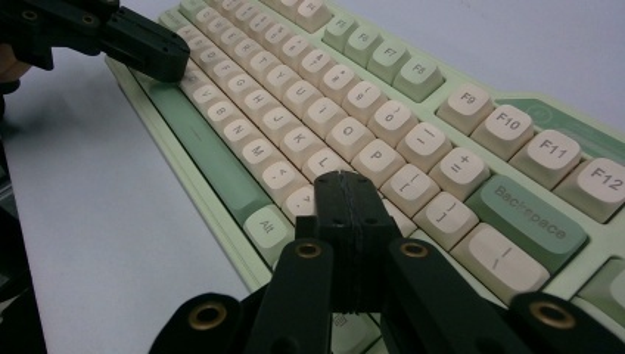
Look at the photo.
The depth of the Backspace key at pixel (532,214) is 11 centimetres.
The depth of the Alt key at pixel (267,224) is 14 centimetres.
The Backspace key at pixel (532,214) has a width of 2 centimetres.
